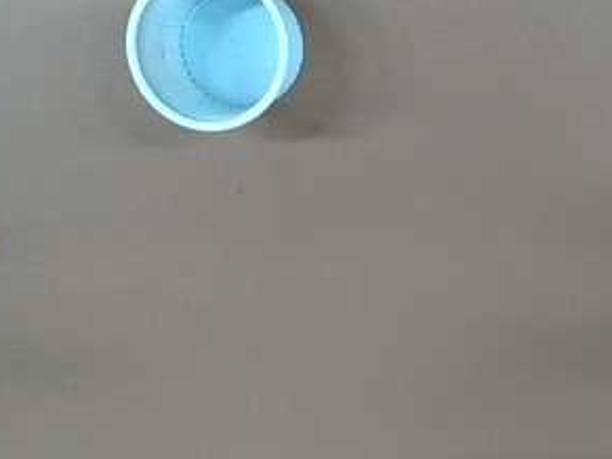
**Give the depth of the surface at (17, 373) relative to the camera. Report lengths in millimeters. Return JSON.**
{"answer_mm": 624}

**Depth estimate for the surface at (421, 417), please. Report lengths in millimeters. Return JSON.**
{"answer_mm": 593}

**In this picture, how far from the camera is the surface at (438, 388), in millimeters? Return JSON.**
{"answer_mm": 586}

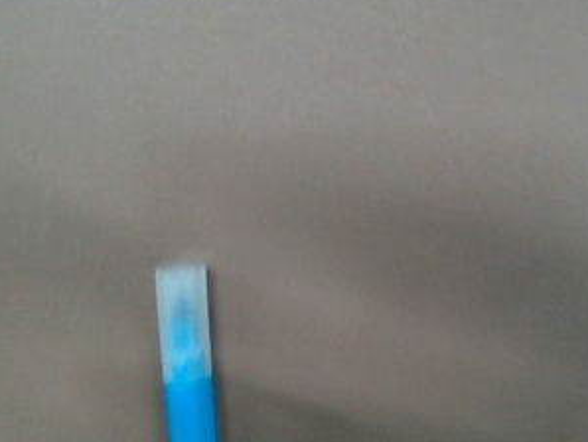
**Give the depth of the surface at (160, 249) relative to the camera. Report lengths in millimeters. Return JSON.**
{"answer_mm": 238}

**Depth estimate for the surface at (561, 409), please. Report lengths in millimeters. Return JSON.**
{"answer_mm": 238}

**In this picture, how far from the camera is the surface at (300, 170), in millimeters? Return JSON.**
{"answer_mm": 229}

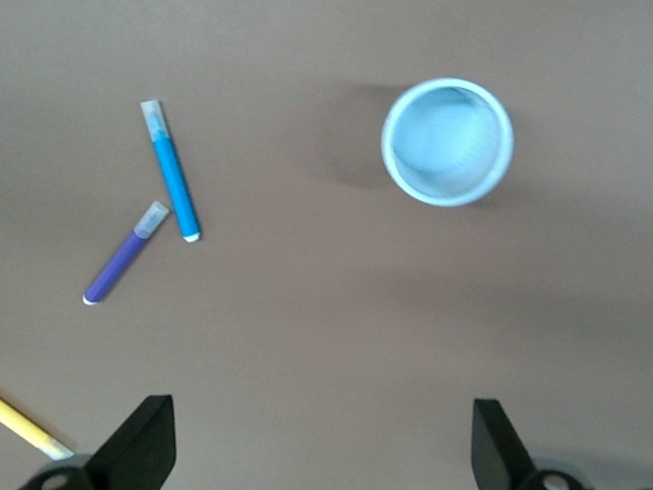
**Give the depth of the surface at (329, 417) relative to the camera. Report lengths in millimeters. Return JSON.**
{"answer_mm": 550}

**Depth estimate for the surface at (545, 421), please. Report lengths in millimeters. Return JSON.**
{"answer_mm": 528}

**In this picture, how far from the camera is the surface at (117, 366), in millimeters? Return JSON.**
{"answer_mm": 554}

